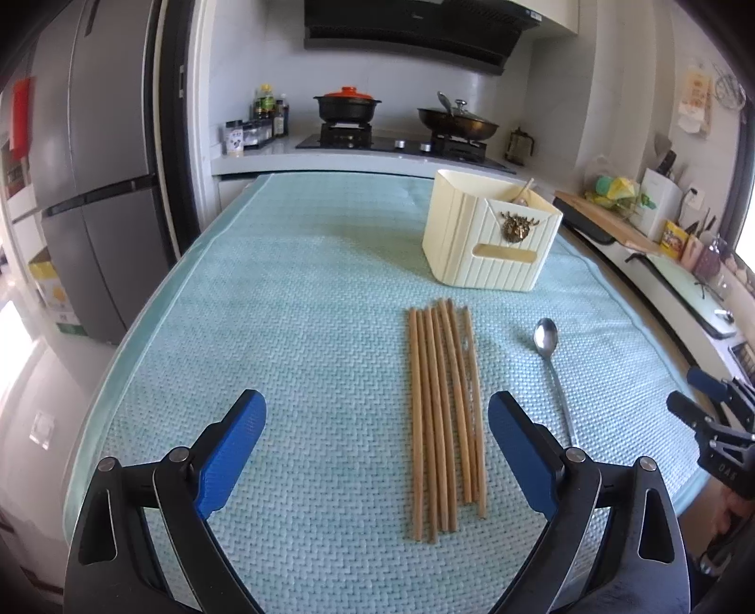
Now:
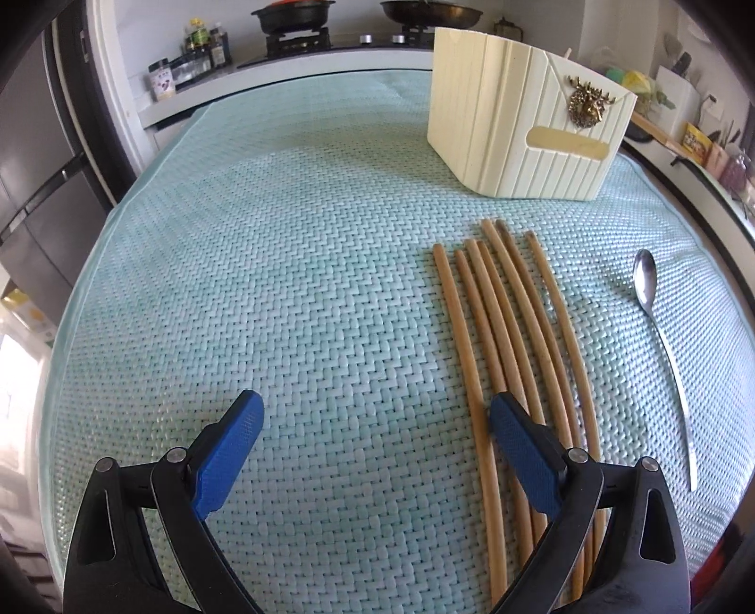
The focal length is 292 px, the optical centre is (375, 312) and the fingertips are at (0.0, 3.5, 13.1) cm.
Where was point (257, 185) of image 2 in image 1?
[311, 256]
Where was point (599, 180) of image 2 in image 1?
[532, 277]
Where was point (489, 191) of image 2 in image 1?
[449, 282]
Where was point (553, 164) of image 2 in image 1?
[492, 266]
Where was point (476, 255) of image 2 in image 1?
[429, 315]
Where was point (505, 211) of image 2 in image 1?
[457, 294]
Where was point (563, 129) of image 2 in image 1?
[498, 244]
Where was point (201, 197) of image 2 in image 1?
[273, 253]
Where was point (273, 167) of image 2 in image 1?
[323, 247]
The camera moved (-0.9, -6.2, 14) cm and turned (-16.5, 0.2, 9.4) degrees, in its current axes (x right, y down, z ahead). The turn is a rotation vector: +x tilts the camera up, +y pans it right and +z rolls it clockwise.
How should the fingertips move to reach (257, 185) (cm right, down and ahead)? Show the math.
Same point in image 1: (311, 256)
Lens distortion: too large to triangulate
Estimated depth ≈ 21.8 cm
Right of the camera ≈ -10.1 cm
Down from the camera ≈ -10.8 cm
Offset = (right, down, depth) - fingertips = (-10.1, -10.8, 21.8) - (0.0, 3.5, 13.1) = (-10.1, -14.3, 8.7) cm
Between the fingers? no
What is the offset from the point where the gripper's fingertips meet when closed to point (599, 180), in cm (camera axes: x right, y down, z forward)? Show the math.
Same point in image 1: (532, 277)
Lens distortion: too large to triangulate
Estimated depth ≈ 18.6 cm
Right of the camera ≈ 20.5 cm
Down from the camera ≈ -12.0 cm
Offset = (right, down, depth) - fingertips = (20.5, -12.0, 18.6) - (0.0, 3.5, 13.1) = (20.5, -15.5, 5.5) cm
Between the fingers? no
